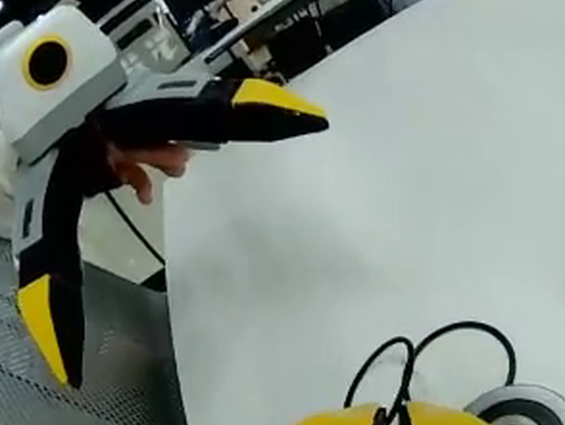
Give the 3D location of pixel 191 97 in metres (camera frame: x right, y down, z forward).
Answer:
(-0.048, -0.057, 0.197)

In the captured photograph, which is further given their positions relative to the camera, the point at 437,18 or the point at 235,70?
the point at 235,70

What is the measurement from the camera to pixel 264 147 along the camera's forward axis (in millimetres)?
421

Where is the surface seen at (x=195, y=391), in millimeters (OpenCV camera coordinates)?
(-52, 96, 206)

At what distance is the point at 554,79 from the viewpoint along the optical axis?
216 mm

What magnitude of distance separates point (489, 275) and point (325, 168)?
17.5 cm

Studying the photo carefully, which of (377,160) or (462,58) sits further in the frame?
(462,58)

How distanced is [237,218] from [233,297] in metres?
0.093

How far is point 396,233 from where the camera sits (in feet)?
0.665

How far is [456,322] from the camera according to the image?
14.3 centimetres

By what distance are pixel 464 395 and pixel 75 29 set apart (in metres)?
0.244

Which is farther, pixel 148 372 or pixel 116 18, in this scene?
pixel 116 18

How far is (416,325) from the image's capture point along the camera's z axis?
0.154 meters

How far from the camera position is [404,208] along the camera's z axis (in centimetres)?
21.4

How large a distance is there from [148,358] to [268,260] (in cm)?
10.5

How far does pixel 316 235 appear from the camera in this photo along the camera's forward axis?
0.244 meters

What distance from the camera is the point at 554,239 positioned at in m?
0.138

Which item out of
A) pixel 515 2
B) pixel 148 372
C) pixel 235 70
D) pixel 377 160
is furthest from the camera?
pixel 235 70

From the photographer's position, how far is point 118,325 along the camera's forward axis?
25.8 cm

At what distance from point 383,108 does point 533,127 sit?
148 millimetres

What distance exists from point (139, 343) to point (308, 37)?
3.431 m

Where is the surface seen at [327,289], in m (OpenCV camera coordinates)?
(0.022, 0.039, 0.204)

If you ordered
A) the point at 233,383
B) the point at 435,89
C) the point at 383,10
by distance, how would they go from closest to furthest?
the point at 233,383 → the point at 435,89 → the point at 383,10
